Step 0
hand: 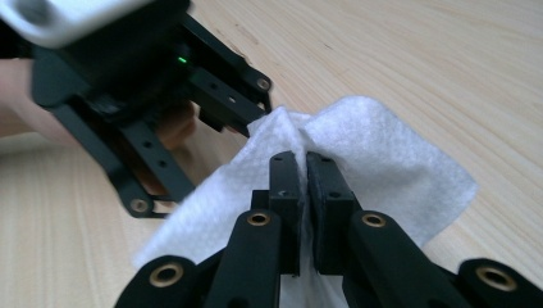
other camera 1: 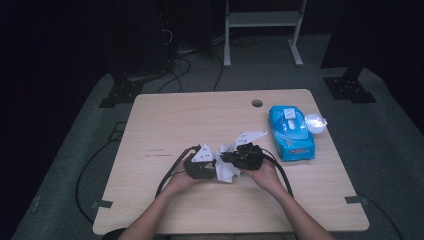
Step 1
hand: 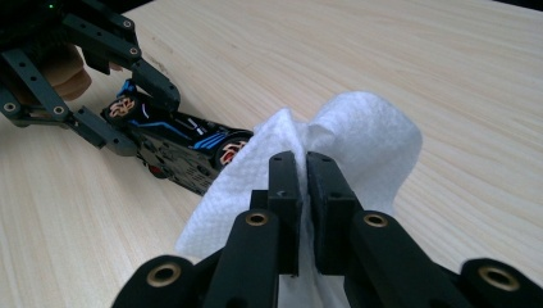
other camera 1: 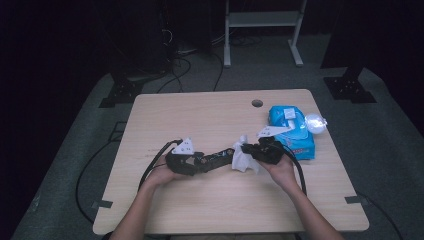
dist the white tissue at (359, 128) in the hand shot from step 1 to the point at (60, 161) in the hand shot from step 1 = 25.8 cm
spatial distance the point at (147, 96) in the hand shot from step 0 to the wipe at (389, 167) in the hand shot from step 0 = 10.4 cm
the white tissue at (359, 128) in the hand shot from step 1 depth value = 10.9 cm
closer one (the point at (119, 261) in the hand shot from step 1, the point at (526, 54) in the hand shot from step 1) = The point at (119, 261) in the hand shot from step 1
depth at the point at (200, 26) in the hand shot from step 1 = 37.3 cm
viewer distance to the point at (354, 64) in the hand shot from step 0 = 27.0 cm
